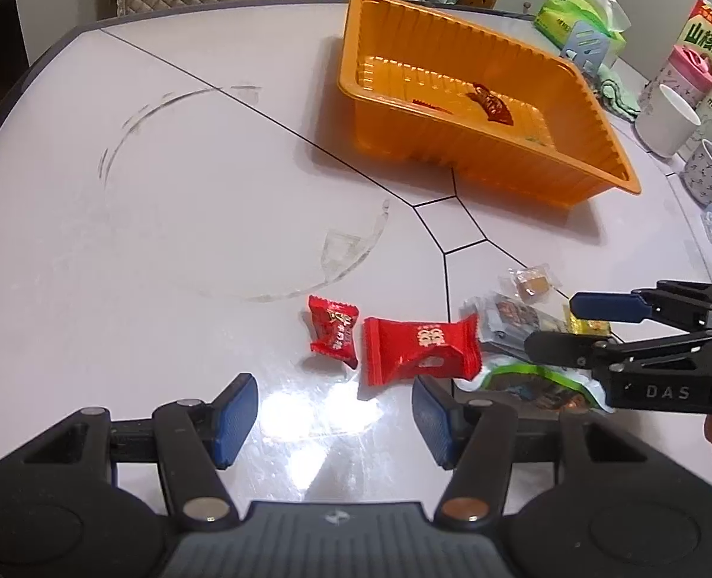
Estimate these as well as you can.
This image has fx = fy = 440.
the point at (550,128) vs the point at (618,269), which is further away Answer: point at (550,128)
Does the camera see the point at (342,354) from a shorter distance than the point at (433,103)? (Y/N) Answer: Y
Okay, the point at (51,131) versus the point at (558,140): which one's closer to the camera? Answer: point at (51,131)
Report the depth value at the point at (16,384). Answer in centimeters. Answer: 19.2
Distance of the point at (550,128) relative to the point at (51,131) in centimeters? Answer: 49.7
